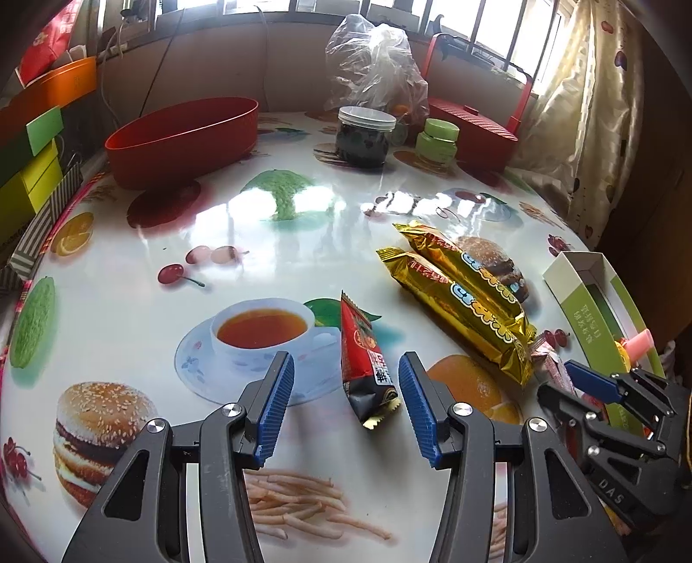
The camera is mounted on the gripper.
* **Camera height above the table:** 135 mm
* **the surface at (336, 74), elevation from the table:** 90 mm
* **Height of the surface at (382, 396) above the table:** 24 mm
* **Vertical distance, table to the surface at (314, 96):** 30 mm
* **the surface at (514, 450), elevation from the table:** 65 mm
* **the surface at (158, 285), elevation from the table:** 0 mm
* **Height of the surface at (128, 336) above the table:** 0 mm
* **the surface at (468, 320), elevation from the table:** 18 mm
